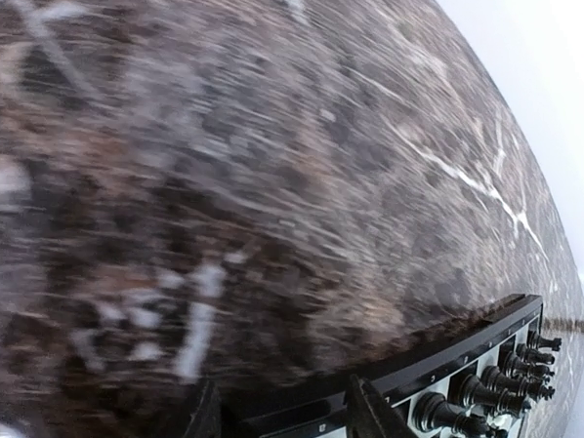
Determine whether the point at 362,62 is positioned farther from the camera than the point at 269,134. Write 1 for yes and 0 for no.
=> 1
How far back from the lens is the point at 178,129 (inches)?
=> It's 3.7 in away.
Please determine how far apart the point at 269,134 and the point at 362,62 are. (in inches)
=> Around 2.6 in, point to point.
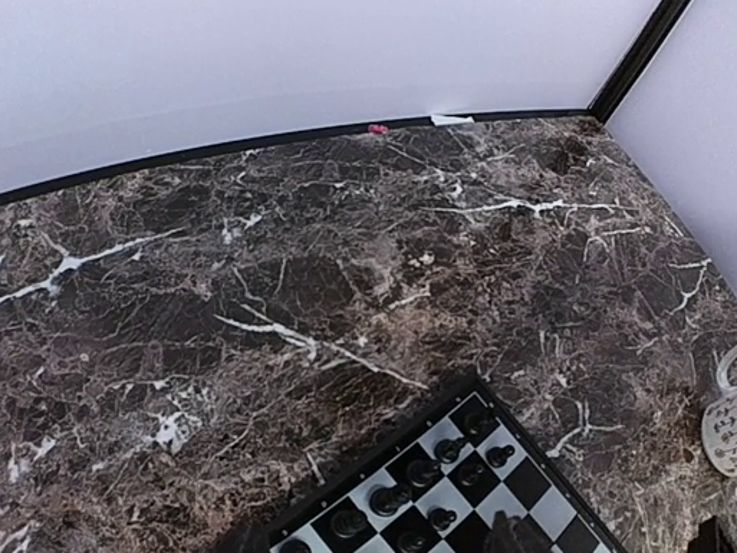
Determine whether the point at 506,277 is positioned farther from the camera than the point at 148,316. Write 1 for yes and 0 for no.
=> 1
How far back from the lens is the point at 273,372 (inches)?
=> It's 13.7 in away.
Please determine how far apart the point at 105,247 and the point at 148,316 are. (in inches)
=> Around 3.0 in, point to point.
